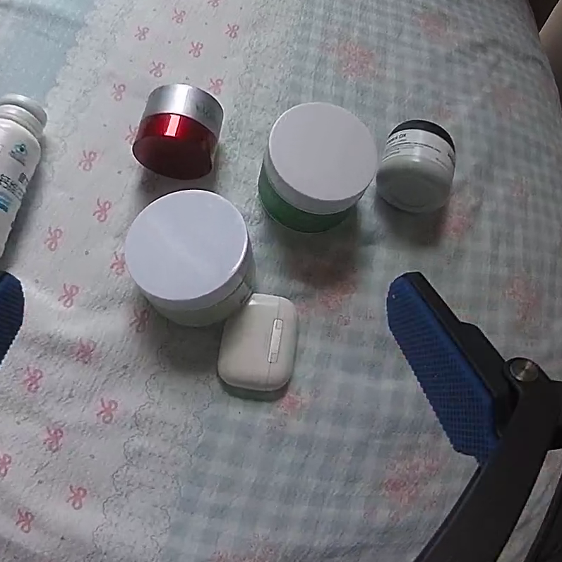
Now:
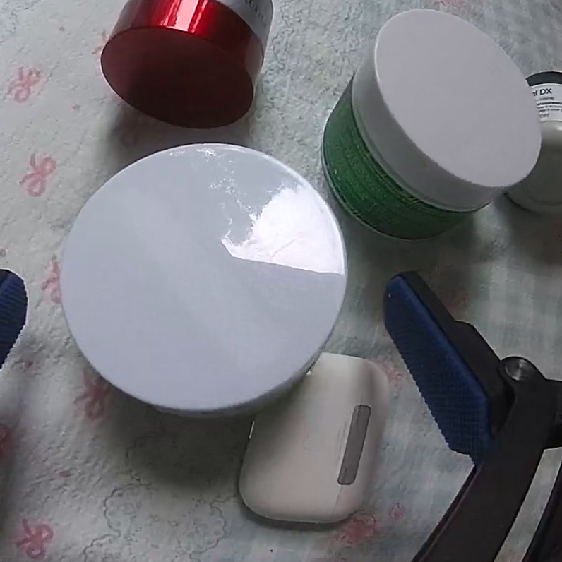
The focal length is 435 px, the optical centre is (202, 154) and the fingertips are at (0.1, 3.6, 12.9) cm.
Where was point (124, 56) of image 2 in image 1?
[144, 147]
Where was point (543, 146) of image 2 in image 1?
[390, 174]
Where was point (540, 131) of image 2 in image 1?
[385, 166]
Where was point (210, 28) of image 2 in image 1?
[186, 134]
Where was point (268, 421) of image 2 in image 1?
[228, 328]
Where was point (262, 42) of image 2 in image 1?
[216, 134]
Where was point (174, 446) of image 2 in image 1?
[182, 346]
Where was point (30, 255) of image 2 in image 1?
[103, 253]
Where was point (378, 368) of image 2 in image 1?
[291, 304]
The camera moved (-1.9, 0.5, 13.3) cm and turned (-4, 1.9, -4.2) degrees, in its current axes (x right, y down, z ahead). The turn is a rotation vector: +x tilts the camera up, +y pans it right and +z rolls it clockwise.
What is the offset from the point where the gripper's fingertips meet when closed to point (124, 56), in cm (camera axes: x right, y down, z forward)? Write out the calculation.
In image 1: (144, 147)
Lens distortion: small
Without the rotation = (144, 147) rotated by (4, -1.9, 4.2) degrees = (131, 112)
Disparity in y = 112 - 56 = 56 px
Pixels from centre = 112 - 154 = -42 px
Depth = (focal length * move down - pixels from centre * move ahead) / disparity = (435 * 0.5 - (-42) * 13.3) / 56 = (217.5 - (-558.6)) / 56 = 776.1 / 56 = 13.9 cm
Right of the camera = (x - centre x) * depth / focal length = (124 - 202) * 13.9 / 435 = -2.5 cm
Down from the camera = (y - centre y) * depth / focal length = (56 - 154) * 13.9 / 435 = -3.1 cm
Offset = (right, down, depth) - fingertips = (-2.5, -3.1, 13.9) - (0.1, 3.6, 12.9) = (-2.6, -6.7, 1.0) cm
Between the fingers? no
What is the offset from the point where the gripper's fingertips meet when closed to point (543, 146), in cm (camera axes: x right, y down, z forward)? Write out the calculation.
In image 1: (390, 174)
Lens distortion: too large to triangulate
Depth ~ 13.2 cm
Right of the camera ~ 13.5 cm
Down from the camera ~ -0.3 cm
Offset = (right, down, depth) - fingertips = (13.5, -0.3, 13.2) - (0.1, 3.6, 12.9) = (13.4, -3.9, 0.3) cm
Between the fingers? no
